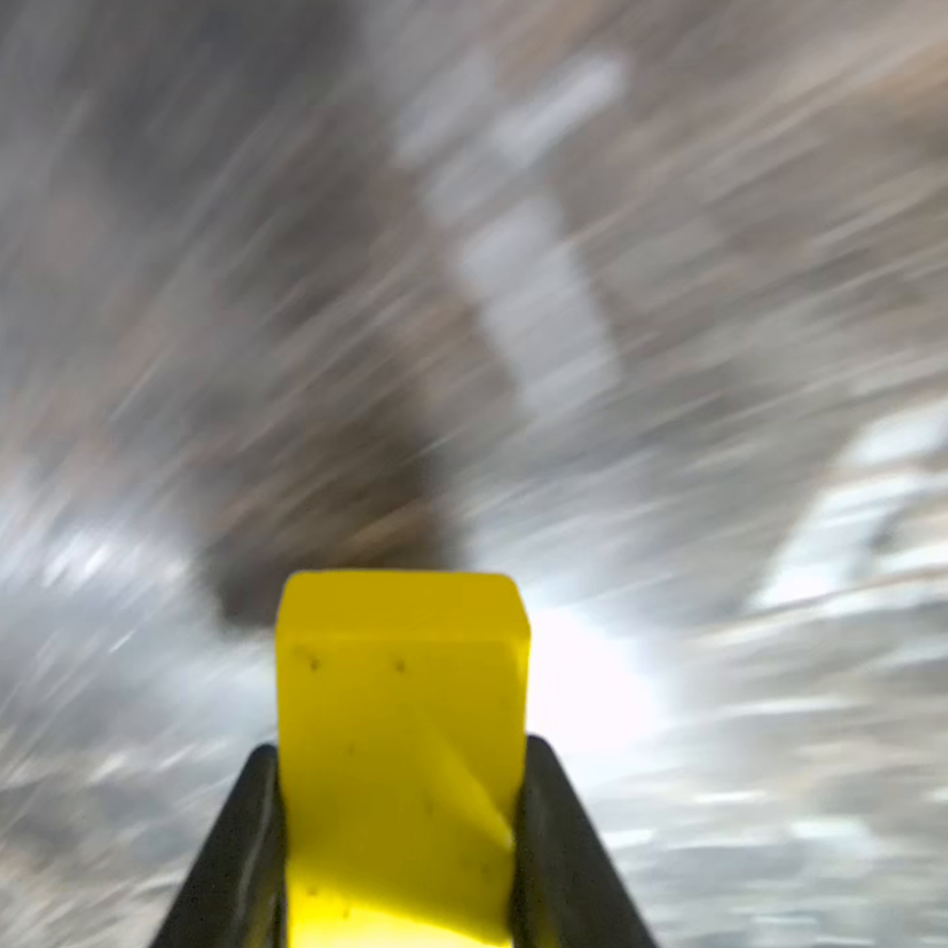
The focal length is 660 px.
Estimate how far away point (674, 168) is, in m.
0.101
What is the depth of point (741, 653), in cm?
12.4
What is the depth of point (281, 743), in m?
0.079
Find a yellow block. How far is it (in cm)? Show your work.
Position in the image: (403, 651)
Edges: (281, 786), (519, 786)
Span in the image = 519 − 281 = 238 px
Real span ≈ 2.9 cm
Distance = focal length × real span ÷ span in the image = 660 × 2.9 ÷ 238 = 8.0 cm
